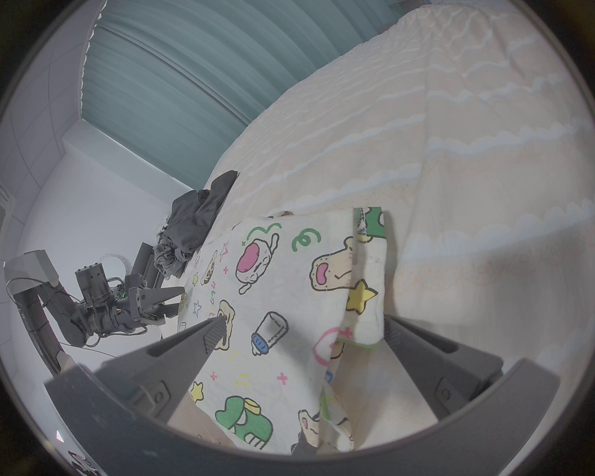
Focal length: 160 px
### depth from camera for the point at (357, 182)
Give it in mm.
It's 145 millimeters away.

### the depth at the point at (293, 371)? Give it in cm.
Somewhere near 8.0 centimeters.

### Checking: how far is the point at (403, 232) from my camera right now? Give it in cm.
Estimated at 9.8 centimeters.

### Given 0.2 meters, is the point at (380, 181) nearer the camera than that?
Yes.

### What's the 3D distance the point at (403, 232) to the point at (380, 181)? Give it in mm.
About 56 millimeters, straight-line.

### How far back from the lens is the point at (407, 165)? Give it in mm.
I'd estimate 115 millimeters.

